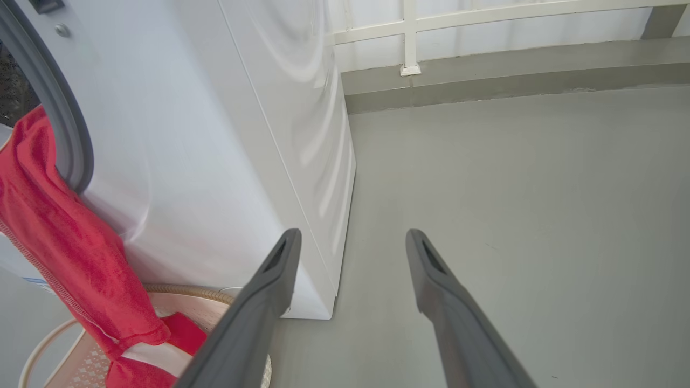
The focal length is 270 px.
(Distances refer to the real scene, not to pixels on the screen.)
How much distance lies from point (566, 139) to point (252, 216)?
82.4 centimetres

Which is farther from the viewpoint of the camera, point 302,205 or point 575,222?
point 575,222

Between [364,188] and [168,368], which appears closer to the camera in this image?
[168,368]

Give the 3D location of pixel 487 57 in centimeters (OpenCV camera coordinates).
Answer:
(54.4, -61.6, 98.8)

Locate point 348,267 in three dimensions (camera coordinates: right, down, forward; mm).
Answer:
(8, 98, 528)

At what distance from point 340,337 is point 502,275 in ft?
0.979

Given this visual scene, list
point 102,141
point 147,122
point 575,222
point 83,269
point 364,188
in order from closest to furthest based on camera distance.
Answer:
1. point 147,122
2. point 102,141
3. point 83,269
4. point 575,222
5. point 364,188

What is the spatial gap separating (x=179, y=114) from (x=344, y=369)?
392 millimetres

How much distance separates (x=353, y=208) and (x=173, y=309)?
1.338 ft

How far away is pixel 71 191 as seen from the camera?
28.4 centimetres

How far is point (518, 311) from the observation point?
0.413 m

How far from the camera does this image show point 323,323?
0.457 meters

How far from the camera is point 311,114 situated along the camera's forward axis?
0.364 metres

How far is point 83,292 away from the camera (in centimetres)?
30.6

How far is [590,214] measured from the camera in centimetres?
50.8

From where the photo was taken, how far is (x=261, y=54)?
0.227 meters

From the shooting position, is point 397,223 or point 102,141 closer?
point 102,141

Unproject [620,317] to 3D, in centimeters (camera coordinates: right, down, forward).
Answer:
(41.1, 14.7, 37.4)

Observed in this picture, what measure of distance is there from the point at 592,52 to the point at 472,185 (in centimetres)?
78.6

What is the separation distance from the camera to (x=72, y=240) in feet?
0.947

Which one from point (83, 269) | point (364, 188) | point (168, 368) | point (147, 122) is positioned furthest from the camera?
point (364, 188)

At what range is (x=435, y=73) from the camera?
969mm

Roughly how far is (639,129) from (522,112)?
28.4 centimetres
